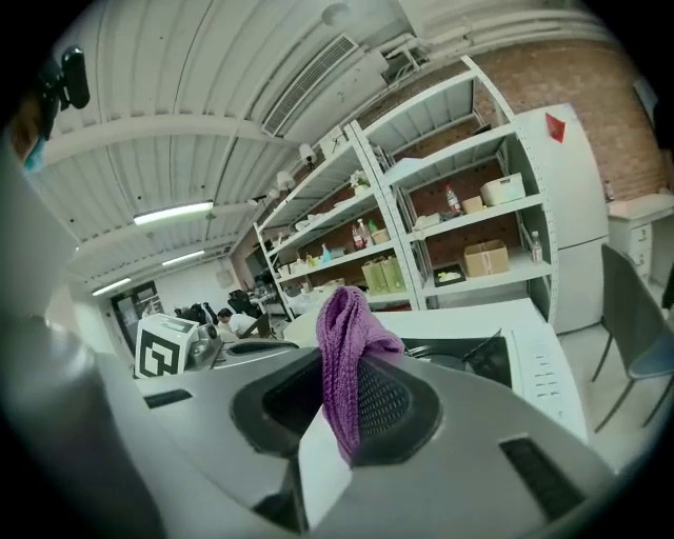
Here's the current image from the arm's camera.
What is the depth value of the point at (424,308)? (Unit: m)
About 1.11m

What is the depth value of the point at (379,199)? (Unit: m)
About 1.08m

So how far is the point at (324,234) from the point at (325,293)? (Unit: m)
About 0.96m

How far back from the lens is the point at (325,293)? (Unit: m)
About 1.79m

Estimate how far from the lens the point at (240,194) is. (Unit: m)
About 2.77m

